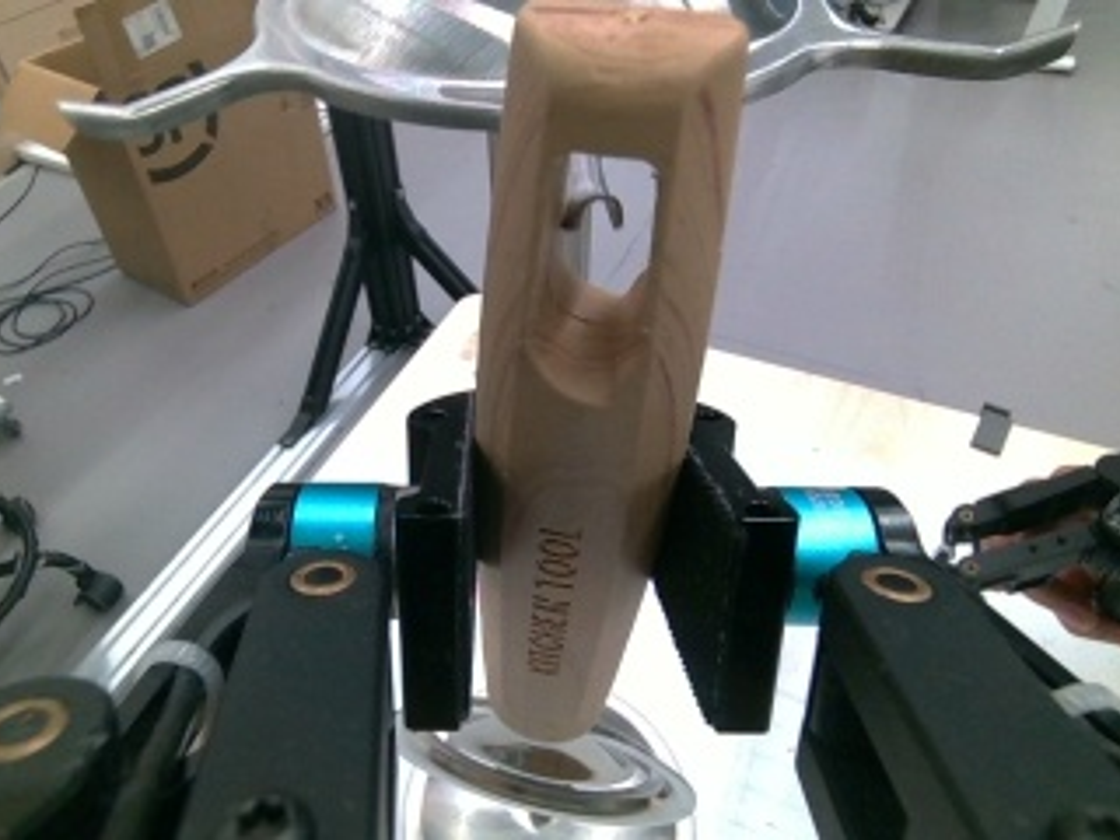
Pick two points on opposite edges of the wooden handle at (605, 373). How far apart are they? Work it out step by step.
Real size ≈ 2.5 cm
Edges: (479, 356), (694, 385)
Size in the image = √((694 - 479)² + (385 - 356)²) = 217 px
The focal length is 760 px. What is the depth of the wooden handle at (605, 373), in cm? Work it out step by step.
Depth = focal length · real size / size in the image = 760 · 2.5 / 217 = 8.8 cm
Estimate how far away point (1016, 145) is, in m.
2.094
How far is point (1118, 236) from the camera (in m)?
1.771
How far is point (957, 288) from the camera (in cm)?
167.6
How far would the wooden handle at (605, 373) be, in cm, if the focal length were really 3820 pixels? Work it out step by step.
Depth = focal length · real size / size in the image = 3820 · 2.5 / 217 = 44.0 cm
